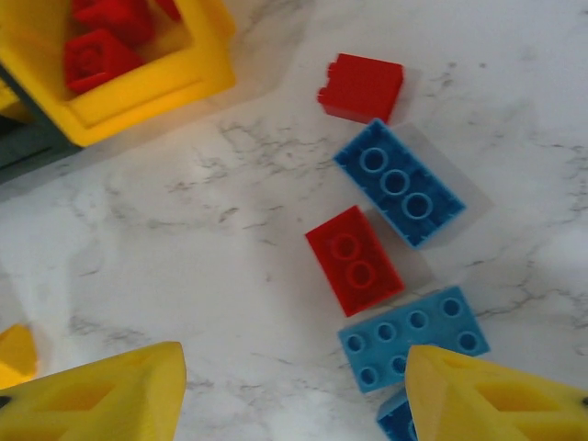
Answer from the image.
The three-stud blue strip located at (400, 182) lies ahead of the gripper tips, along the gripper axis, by 10.8 centimeters.
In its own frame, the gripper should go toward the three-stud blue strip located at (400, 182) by 5.3 centimeters to the right and 1.4 centimeters up.
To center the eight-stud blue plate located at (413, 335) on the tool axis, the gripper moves 5.5 centimeters to the right and 4.7 centimeters down.
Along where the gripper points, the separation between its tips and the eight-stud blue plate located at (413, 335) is 6.2 centimeters.
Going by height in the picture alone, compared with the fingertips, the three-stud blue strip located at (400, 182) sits higher.
